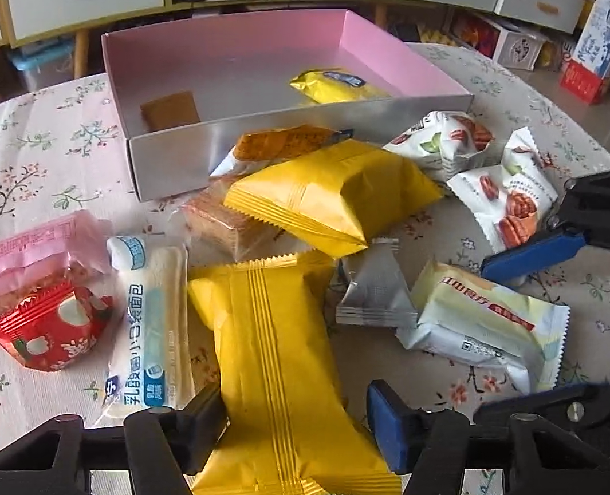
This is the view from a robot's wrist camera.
Give an estimate of the distance between the spot at x=545, y=104 and the spot at x=287, y=375. Answer in centimeters.
I'd say 47.2cm.
am i right that the spot at x=317, y=379 is further from camera than the spot at x=46, y=137
(Y/N)
N.
Would the spot at x=87, y=171 be more than 42cm from the camera in this shot? (Y/N)
N.
